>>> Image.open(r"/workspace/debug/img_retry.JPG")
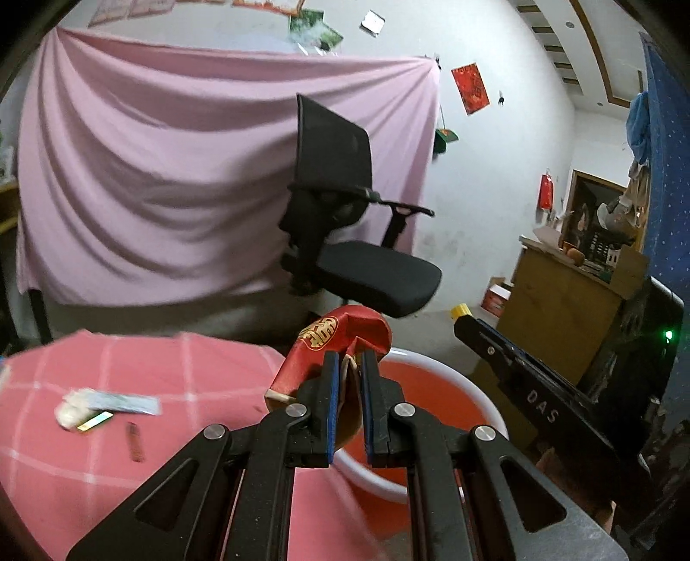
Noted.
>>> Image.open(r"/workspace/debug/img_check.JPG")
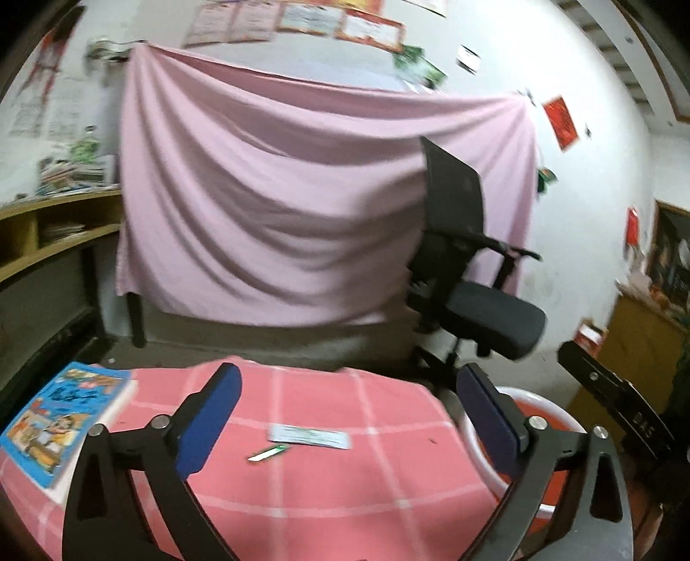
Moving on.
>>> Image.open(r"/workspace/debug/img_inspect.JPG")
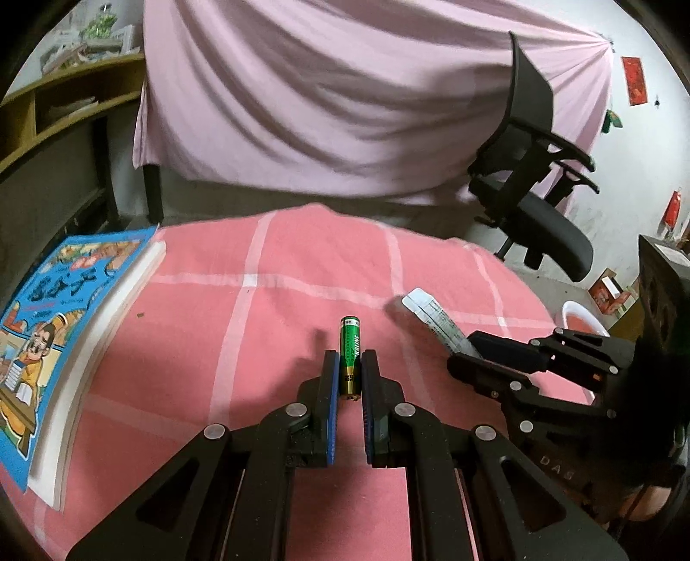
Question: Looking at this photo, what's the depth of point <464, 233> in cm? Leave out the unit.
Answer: 115.0

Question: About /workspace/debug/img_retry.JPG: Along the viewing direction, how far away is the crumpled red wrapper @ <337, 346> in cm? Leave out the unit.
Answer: 12.6

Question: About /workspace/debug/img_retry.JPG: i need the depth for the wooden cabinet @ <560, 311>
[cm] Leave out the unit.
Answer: 64.0

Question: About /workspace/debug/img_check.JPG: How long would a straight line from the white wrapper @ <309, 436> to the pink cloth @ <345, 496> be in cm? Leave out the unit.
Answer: 7.6

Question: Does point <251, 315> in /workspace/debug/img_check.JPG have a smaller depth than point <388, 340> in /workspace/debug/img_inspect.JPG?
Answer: nope

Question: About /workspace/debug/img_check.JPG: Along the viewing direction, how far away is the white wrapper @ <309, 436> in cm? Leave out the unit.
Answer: 23.6

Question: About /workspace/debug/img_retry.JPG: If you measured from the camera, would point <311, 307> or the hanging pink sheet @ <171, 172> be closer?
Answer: hanging pink sheet @ <171, 172>

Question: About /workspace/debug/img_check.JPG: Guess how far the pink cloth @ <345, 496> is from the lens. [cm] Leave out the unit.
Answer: 17.8

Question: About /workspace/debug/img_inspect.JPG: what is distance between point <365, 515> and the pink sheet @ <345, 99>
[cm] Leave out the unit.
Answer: 89.0

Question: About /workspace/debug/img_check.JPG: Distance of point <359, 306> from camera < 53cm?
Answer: nope

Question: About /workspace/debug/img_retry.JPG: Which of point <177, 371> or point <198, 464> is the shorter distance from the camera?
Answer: point <198, 464>

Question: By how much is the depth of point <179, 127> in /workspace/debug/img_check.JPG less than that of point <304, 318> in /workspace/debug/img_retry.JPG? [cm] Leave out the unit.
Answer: 62.5

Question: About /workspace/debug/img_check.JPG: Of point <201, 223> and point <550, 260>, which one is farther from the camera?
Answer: point <550, 260>

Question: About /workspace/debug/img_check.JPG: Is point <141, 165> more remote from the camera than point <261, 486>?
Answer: yep

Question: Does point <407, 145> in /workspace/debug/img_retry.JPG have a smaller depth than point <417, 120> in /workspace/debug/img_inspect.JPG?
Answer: nope

